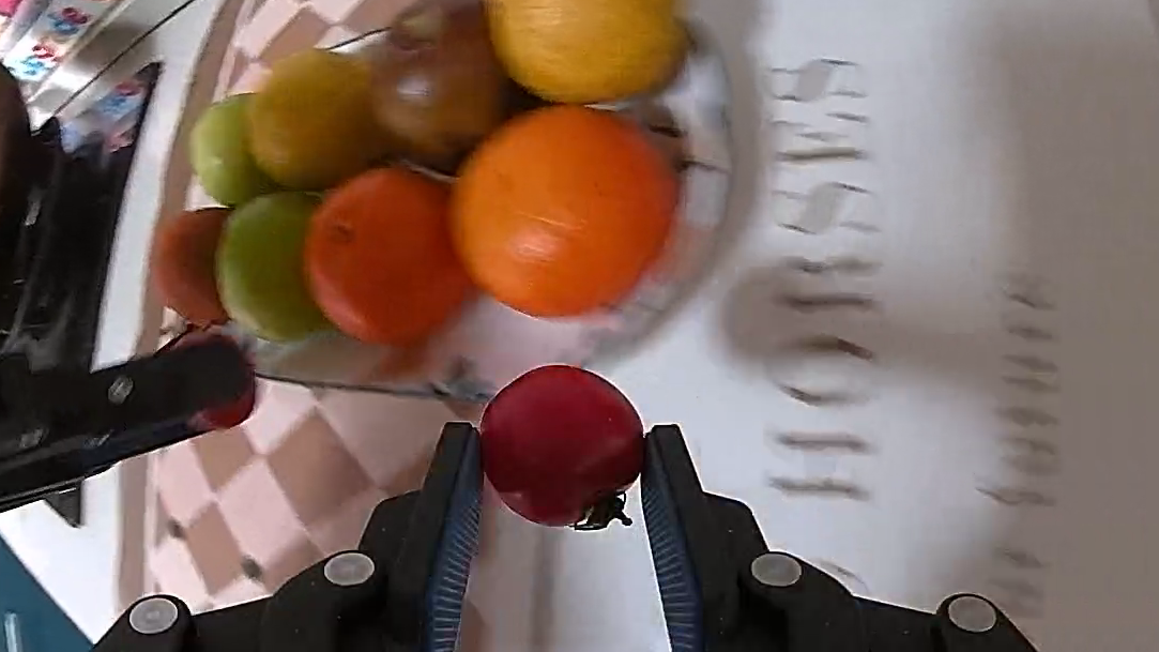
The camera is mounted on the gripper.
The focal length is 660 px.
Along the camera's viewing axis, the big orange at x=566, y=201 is 175 mm out.
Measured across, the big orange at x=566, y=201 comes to 62 mm.
